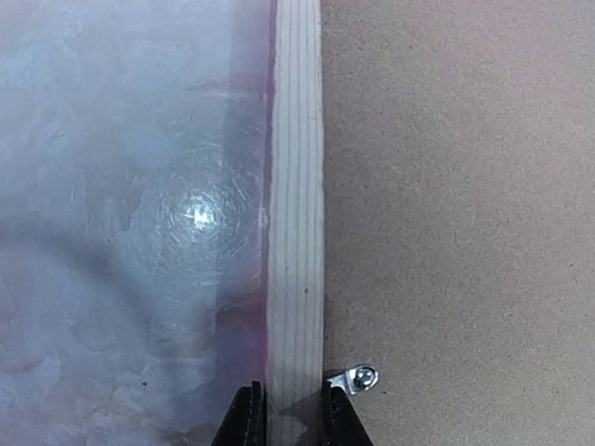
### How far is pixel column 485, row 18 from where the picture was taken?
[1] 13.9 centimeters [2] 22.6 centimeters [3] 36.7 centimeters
1

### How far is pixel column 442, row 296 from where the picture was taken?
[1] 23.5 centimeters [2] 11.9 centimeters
2

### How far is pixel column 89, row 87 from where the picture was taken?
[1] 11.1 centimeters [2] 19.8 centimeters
1

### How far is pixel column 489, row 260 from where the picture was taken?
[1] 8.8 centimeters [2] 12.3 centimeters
2

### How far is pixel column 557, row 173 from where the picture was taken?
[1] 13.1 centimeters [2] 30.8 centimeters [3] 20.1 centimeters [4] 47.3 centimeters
1

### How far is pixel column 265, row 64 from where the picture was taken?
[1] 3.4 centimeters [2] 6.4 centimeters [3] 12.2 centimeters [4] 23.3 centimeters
3

